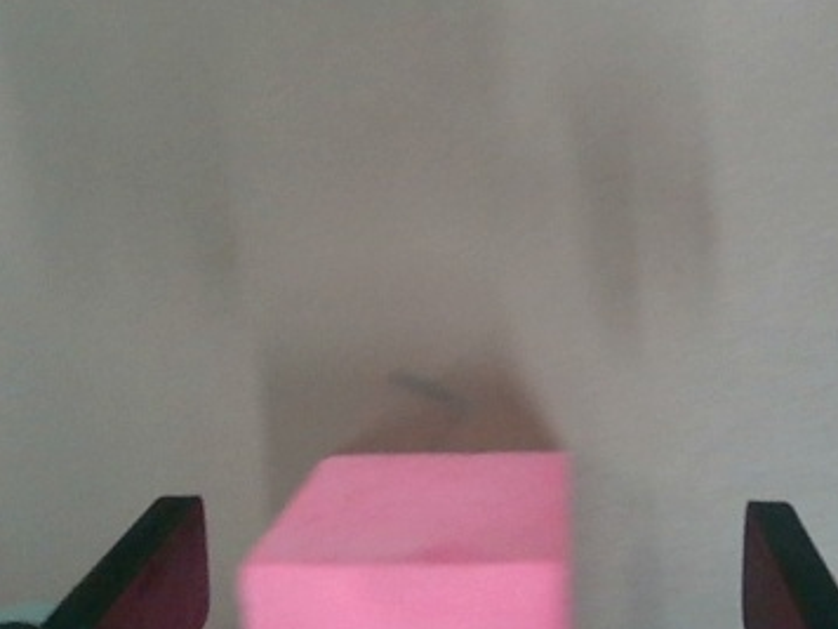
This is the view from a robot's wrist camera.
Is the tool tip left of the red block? No
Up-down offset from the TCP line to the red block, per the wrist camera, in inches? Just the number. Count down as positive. 0.5
